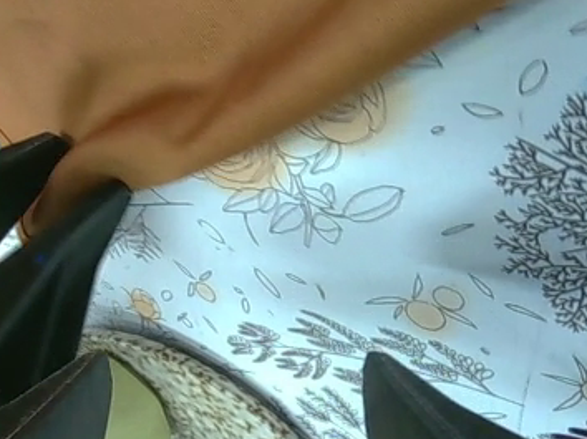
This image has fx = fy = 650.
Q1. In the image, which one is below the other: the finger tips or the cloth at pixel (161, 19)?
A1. In the image, the finger tips are below the cloth at pixel (161, 19).

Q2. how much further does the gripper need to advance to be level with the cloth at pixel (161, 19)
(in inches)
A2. That'd be 3.1in.

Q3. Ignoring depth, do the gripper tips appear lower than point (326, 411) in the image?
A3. No.

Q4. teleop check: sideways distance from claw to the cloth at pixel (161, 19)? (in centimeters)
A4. It comes to 2.0cm left.

